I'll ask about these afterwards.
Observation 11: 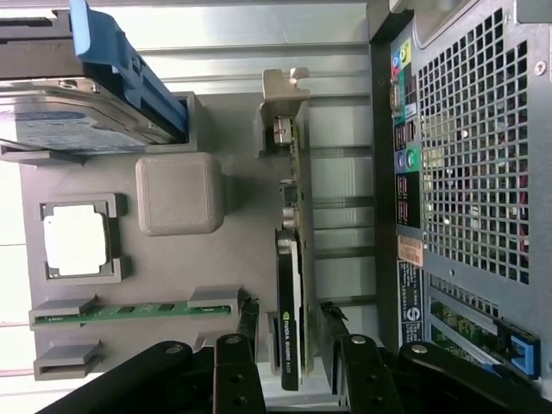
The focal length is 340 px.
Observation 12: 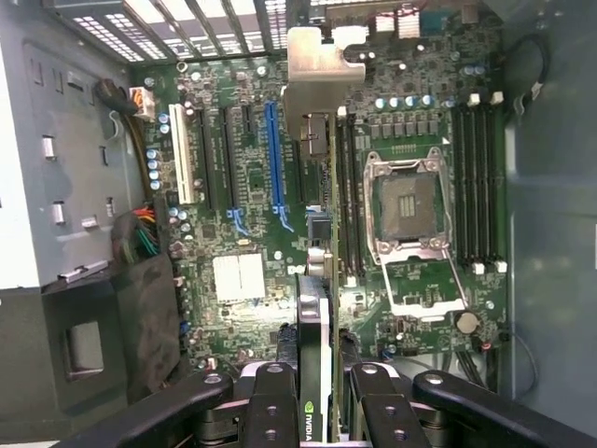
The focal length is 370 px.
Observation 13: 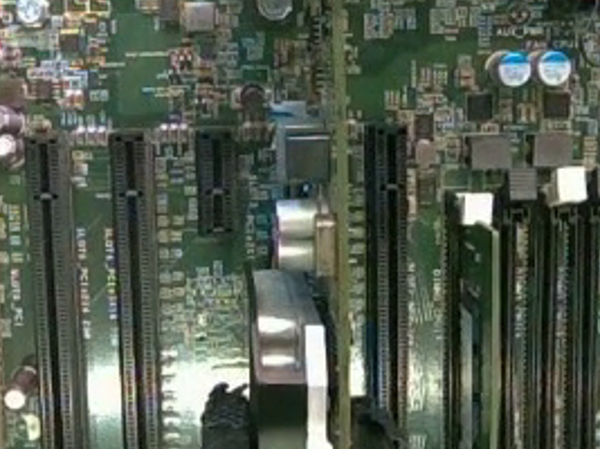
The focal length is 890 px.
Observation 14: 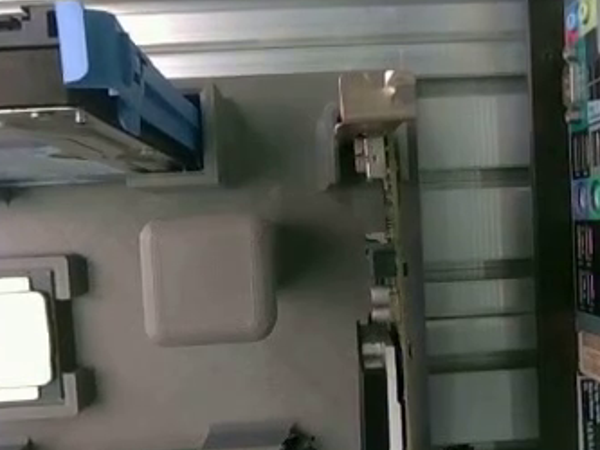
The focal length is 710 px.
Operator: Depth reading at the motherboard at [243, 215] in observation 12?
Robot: Along the camera's viewing axis, the motherboard at [243, 215] in observation 12 is 33.6 cm out.
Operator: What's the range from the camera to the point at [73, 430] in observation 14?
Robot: In camera coordinates, the point at [73, 430] in observation 14 has a depth of 29.9 cm.
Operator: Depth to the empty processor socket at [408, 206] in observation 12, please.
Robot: Looking through the camera, the empty processor socket at [408, 206] in observation 12 is about 33.3 cm away.
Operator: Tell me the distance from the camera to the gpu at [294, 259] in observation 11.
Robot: The gpu at [294, 259] in observation 11 has a depth from the camera of 18.6 cm.
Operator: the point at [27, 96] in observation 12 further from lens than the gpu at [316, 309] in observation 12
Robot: Yes
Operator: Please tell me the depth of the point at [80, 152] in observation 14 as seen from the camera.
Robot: In camera coordinates, the point at [80, 152] in observation 14 has a depth of 20.3 cm.
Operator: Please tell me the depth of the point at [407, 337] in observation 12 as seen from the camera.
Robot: The camera sees the point at [407, 337] in observation 12 at a depth of 34.8 cm.
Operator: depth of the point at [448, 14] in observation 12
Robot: In camera coordinates, the point at [448, 14] in observation 12 has a depth of 30.9 cm.
